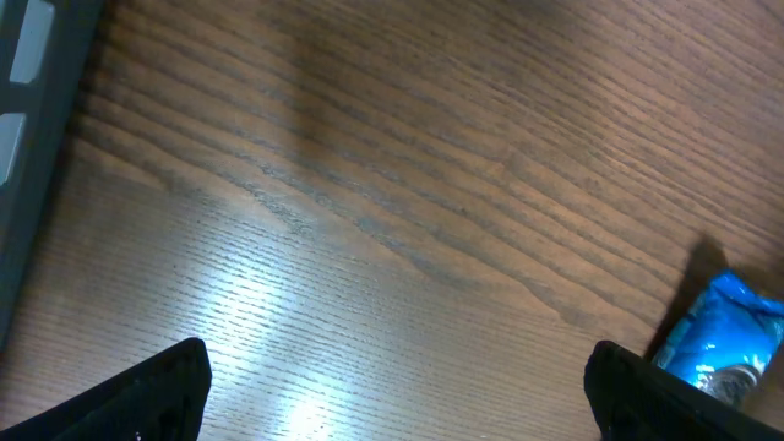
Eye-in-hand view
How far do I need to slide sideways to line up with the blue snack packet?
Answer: right by 0.183 metres
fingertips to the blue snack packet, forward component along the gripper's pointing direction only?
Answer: 0.096 metres
